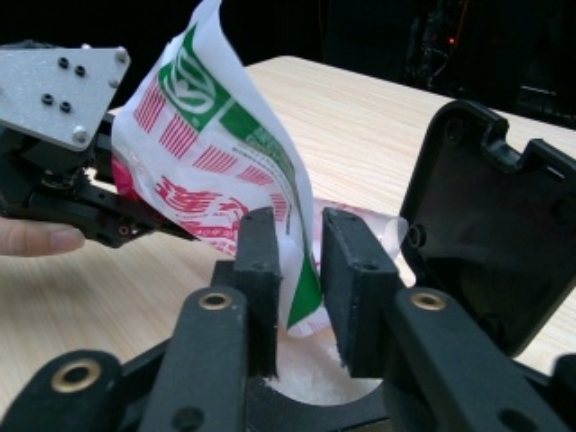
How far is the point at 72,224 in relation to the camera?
20.2 cm

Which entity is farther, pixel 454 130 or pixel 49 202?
pixel 49 202

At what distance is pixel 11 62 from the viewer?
0.471ft

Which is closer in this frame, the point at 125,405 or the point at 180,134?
the point at 125,405

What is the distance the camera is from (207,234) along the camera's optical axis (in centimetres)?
17.4

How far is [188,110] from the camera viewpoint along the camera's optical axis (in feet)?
0.418

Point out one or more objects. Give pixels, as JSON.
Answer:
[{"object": "bag", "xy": [216, 143]}]

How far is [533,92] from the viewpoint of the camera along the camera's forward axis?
188.6cm

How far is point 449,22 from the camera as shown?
184.8 cm

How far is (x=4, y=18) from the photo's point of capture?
962mm

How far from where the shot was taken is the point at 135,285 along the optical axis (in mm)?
284

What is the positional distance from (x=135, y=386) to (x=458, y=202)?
4.89 inches

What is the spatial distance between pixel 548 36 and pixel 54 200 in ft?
6.755

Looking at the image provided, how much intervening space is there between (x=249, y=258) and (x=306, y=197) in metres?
0.031

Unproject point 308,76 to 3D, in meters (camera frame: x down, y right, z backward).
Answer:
(-0.227, 0.032, -0.637)

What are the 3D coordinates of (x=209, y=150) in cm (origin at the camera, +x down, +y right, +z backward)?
(-2.3, -2.7, -13.4)

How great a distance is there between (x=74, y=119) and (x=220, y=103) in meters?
0.089

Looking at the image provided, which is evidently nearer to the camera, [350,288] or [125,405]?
[125,405]
